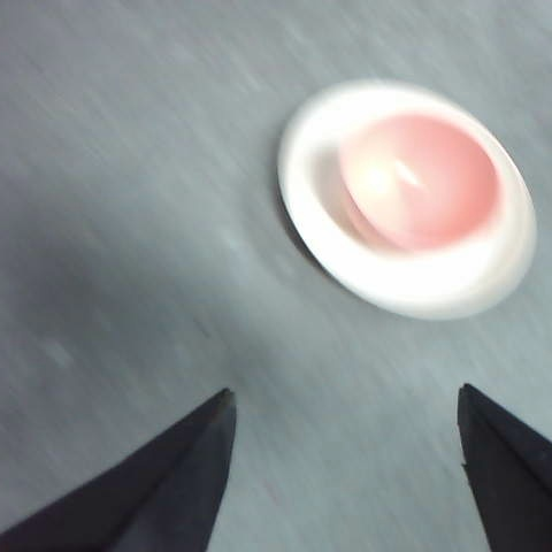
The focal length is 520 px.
What's the distance from the claw tips to the white plate at (461,278)? Looks like 286 mm.
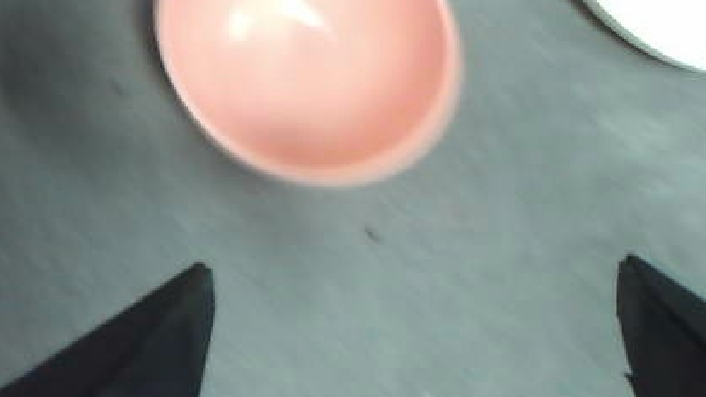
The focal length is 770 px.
What's the distance from the claw tips to the bowl at (309,34)? Looks like 247 mm.
